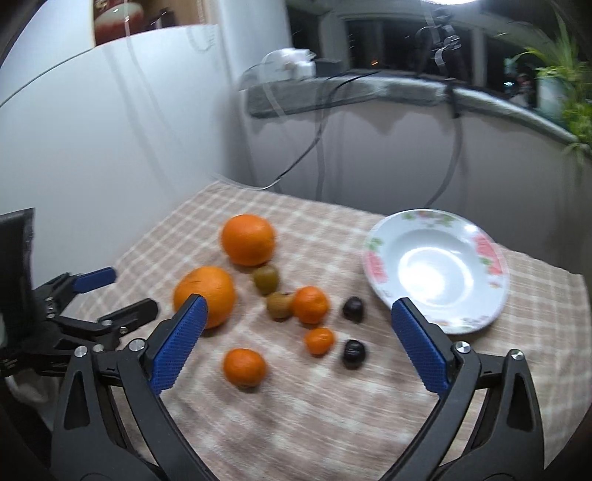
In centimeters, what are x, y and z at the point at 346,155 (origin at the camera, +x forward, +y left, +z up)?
(45.2, -10.3, 16.5)

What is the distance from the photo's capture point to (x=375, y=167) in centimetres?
43.3

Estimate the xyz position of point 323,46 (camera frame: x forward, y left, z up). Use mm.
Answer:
(812, -126, 901)

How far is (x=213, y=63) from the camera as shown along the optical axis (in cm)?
39.1

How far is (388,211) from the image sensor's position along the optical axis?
18.93 inches

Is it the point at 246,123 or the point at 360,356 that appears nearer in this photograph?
the point at 360,356

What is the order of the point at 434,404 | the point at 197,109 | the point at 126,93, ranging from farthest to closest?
the point at 197,109 > the point at 126,93 > the point at 434,404

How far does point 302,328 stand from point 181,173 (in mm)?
398

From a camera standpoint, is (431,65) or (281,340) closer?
(281,340)

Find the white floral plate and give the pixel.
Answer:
[480,251]

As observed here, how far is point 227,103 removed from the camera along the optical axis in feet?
1.55

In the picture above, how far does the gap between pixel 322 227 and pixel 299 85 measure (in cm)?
29.9

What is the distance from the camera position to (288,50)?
0.35 m

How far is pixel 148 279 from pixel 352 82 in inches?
18.58

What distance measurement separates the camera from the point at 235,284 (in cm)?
26.8

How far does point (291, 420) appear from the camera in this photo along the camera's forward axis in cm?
14.1

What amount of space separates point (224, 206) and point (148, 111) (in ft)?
0.81

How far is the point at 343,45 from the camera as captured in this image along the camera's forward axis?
0.82 m
